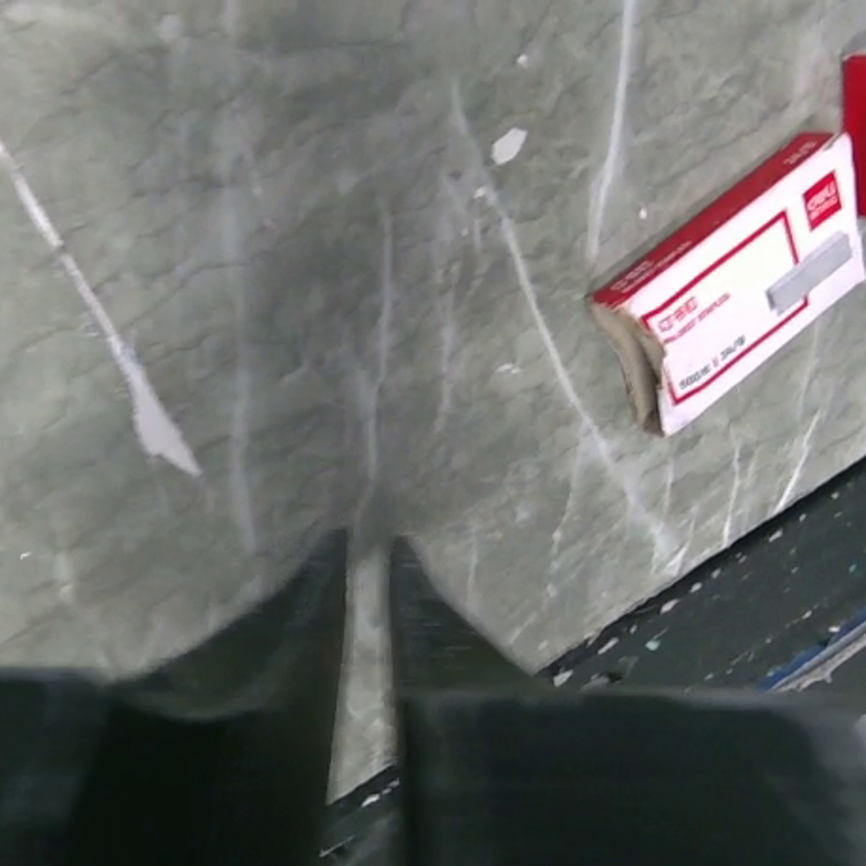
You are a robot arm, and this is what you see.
- Along the viewing direction, how far away is the red-and-white box at 749,273 in cm? Number only.
= 16.8
- Work out how long the red-and-white box at 749,273 is. [cm] Number only.
= 6.6
